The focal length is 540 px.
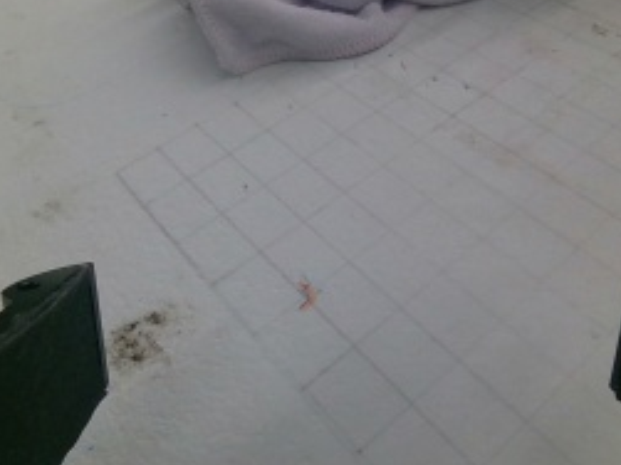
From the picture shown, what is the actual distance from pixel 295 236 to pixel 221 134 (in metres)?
0.063

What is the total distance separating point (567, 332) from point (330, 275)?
0.245ft

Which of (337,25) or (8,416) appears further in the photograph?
(337,25)

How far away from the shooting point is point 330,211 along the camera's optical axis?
19.5 cm

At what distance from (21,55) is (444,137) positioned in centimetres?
21.3

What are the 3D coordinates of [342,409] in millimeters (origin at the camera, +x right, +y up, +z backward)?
(9, -50, -151)

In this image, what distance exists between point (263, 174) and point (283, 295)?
5.5 centimetres

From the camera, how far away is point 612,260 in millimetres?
174

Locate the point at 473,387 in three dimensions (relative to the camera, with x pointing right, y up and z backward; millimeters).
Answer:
(47, -44, -152)

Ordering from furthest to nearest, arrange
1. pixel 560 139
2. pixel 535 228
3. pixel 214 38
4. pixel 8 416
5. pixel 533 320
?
pixel 214 38 > pixel 560 139 > pixel 535 228 > pixel 533 320 > pixel 8 416

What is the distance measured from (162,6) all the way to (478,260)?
0.218 m

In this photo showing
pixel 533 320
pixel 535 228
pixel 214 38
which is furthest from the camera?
pixel 214 38

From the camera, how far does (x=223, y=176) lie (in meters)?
0.209

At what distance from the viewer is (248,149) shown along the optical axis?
0.217 m

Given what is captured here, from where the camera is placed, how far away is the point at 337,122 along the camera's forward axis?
22.3 cm

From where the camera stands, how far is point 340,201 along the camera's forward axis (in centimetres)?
19.8

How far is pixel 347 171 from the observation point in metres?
0.207

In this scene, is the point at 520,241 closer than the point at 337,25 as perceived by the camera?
Yes

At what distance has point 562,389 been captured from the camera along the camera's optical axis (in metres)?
0.150

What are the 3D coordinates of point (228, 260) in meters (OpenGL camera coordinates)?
(-0.028, -0.010, -0.185)

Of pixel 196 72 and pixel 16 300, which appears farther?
pixel 196 72

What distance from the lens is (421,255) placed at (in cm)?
18.0

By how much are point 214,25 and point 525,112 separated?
13.8 centimetres
